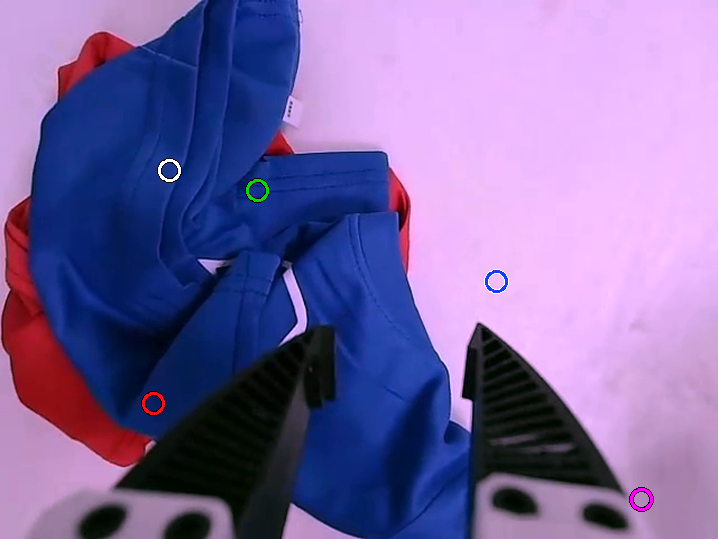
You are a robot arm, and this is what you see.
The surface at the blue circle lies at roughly 0.240 m from the camera.
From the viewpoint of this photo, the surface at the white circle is 0.200 m away.
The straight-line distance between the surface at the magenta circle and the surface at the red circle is 0.225 m.
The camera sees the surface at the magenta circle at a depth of 0.241 m.
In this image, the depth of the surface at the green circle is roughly 0.233 m.
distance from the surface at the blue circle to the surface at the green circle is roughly 0.119 m
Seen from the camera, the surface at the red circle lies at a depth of 0.191 m.
